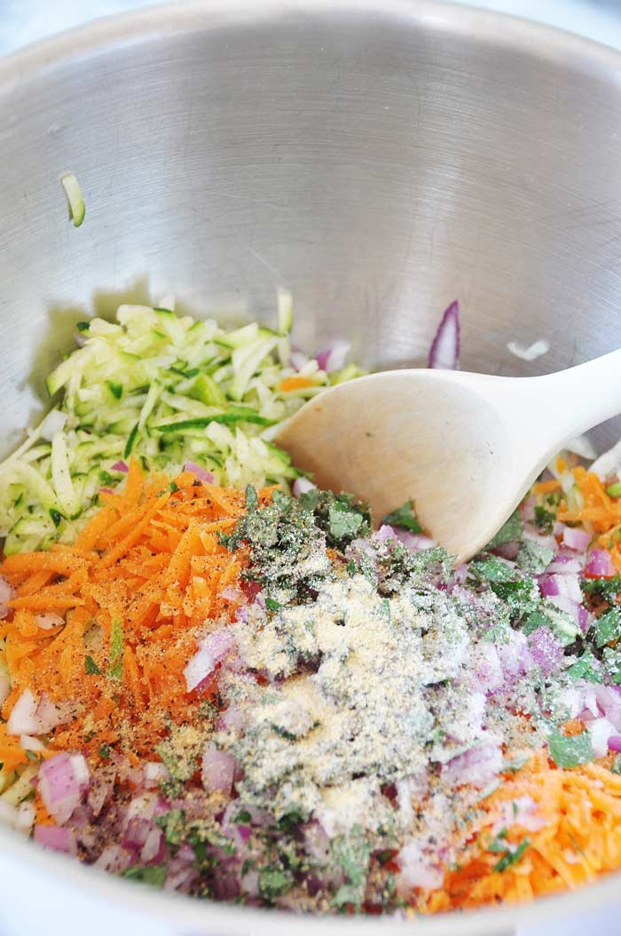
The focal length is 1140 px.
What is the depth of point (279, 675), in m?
0.264
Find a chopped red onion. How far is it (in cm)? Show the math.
Location: (63, 784)
Edges: (56, 820), (68, 755)
Span in pixels = sqrt((68 - 56)**2 + (820 - 755)**2) = 66 px
Actual span ~ 1.5 cm
Distance from the camera = focal length * actual span / span in pixels = 1140 * 1.5 / 66 = 25.9 cm
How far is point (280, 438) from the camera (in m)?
0.343
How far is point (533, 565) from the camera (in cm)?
30.9
